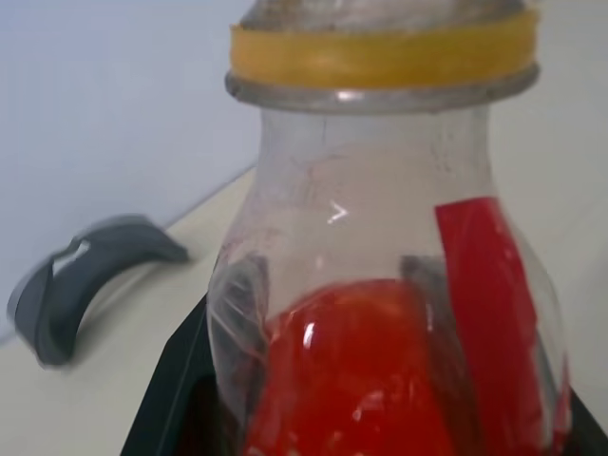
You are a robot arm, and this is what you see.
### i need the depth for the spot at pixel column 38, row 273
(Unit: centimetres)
35.5 cm.

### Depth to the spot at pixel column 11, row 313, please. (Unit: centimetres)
37.8 cm.

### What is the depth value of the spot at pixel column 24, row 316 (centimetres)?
36.3 cm.

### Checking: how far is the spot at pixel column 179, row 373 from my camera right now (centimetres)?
6.4 cm.

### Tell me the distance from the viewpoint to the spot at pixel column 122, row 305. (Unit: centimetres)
42.0 cm.

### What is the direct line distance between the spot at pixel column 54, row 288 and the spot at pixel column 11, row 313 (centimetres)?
6.5 cm.

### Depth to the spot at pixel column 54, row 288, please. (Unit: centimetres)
36.1 cm.

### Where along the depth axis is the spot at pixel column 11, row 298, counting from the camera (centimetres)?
38.1 cm.

